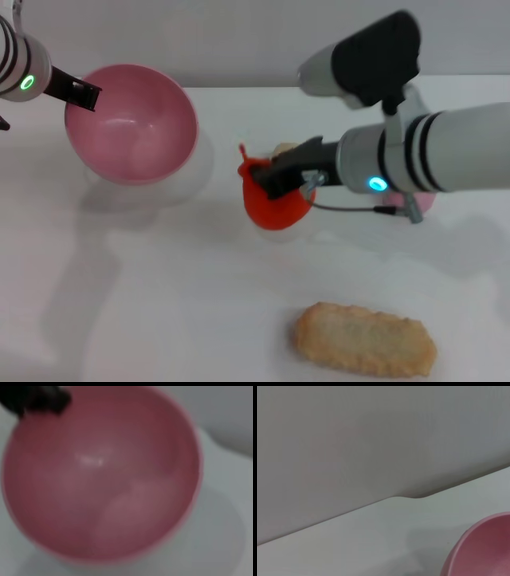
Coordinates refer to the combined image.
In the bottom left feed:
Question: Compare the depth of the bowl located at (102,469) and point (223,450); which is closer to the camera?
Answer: The bowl located at (102,469) is closer.

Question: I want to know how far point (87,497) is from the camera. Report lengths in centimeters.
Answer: 35.7 centimeters or so.

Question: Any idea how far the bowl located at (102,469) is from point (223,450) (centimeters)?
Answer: Approximately 18.3 centimeters.

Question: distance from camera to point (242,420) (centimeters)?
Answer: Close to 44.3 centimeters.

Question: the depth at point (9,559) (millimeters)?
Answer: The camera is 382 millimeters from point (9,559).

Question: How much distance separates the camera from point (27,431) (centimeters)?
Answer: About 32.6 centimeters.

